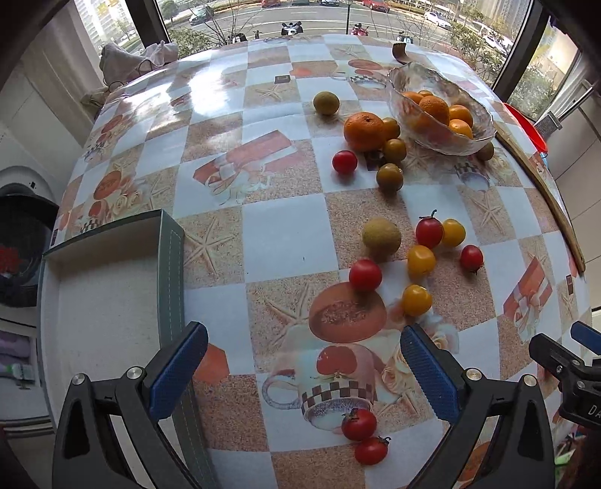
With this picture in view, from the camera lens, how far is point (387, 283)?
0.16 meters

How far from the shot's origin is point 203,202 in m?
0.18

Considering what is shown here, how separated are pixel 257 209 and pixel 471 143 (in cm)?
20.0

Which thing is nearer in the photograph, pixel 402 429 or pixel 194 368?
pixel 194 368

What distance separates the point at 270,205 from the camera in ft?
0.58

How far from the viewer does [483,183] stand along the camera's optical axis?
0.597 ft

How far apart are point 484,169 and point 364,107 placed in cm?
15.4

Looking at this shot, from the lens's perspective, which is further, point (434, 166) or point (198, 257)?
point (434, 166)

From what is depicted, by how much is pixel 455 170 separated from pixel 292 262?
0.616 ft

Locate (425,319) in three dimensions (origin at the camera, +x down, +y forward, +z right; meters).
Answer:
(0.045, 0.147, 0.088)

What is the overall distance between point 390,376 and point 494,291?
0.12m

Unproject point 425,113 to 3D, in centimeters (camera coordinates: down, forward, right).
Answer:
(-11.9, 14.6, 10.2)

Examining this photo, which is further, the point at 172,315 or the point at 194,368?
the point at 172,315

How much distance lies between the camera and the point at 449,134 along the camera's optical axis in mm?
148

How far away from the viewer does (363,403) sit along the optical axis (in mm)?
131

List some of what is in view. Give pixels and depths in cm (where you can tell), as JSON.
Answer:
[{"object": "grey-rimmed tray", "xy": [171, 263], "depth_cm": 14.1}, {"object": "washing machine", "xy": [23, 241]}, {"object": "glass bowl", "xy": [443, 109]}]

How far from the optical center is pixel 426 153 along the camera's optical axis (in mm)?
192

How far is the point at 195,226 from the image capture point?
17.4 centimetres
